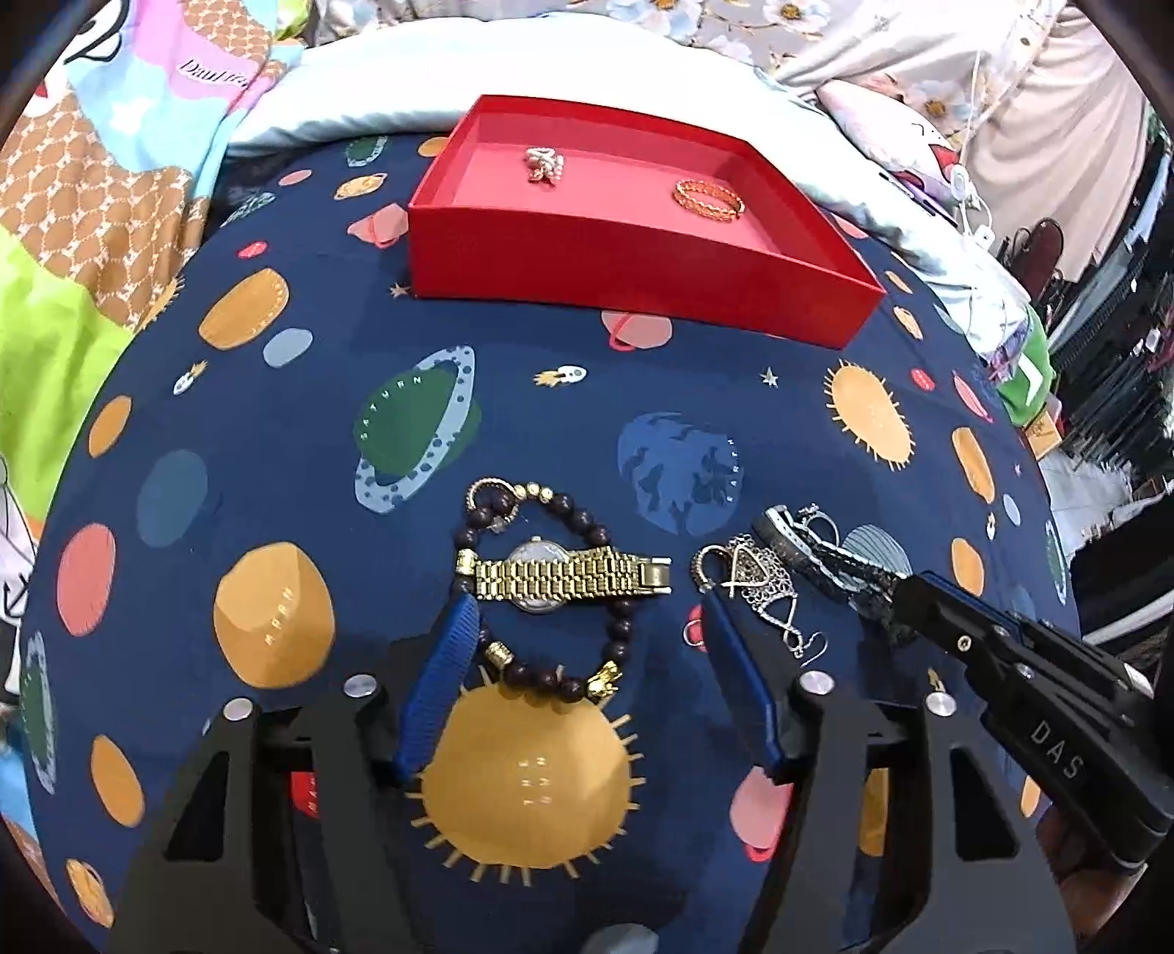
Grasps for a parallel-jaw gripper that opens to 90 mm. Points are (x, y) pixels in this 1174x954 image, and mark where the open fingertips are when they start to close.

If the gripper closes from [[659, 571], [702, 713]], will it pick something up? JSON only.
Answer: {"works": false, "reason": "finger_hits_object"}

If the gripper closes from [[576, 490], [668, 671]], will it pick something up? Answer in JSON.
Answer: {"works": true}

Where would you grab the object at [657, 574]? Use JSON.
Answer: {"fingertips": [[565, 488], [664, 675]]}

